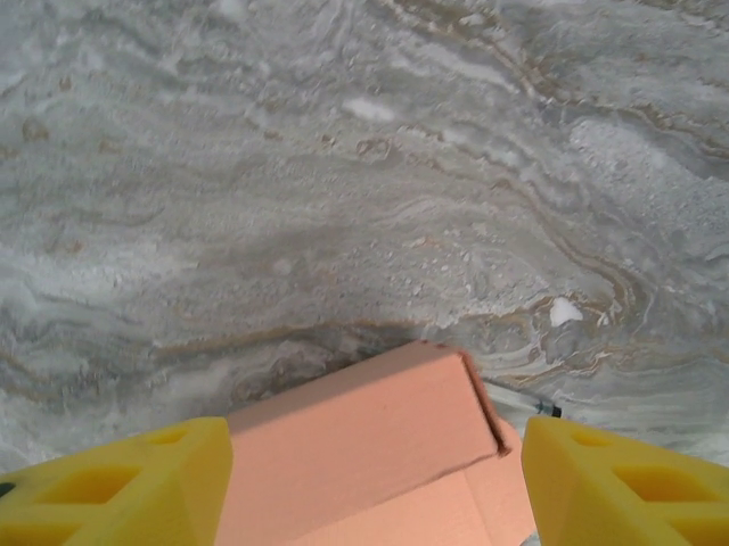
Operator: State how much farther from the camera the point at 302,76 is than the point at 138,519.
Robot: about 8.8 inches
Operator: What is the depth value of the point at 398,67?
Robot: about 11.5 inches
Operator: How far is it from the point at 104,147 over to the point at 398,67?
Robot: about 7.5 inches
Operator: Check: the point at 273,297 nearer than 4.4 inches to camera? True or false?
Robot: false
